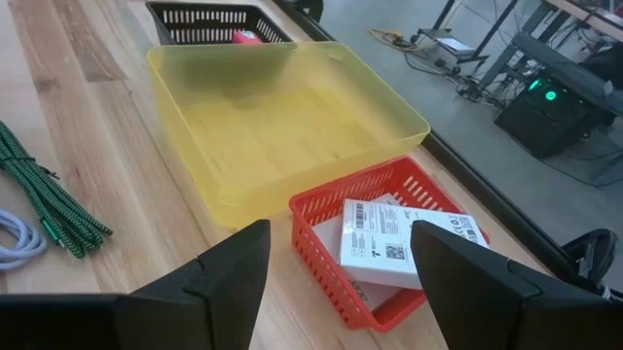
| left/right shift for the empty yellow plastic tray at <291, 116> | left by 1.5 in |
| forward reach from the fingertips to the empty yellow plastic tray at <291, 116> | 12.1 in |
